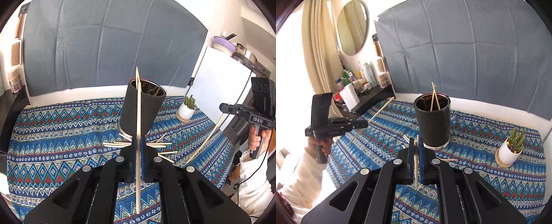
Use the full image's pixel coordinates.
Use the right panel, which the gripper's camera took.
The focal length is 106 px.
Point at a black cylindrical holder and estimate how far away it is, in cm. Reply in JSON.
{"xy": [434, 120], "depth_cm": 27.6}
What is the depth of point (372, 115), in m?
0.61
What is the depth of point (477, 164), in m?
0.26
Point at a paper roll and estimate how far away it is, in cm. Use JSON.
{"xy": [350, 96], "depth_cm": 59.8}
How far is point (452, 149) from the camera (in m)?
0.33
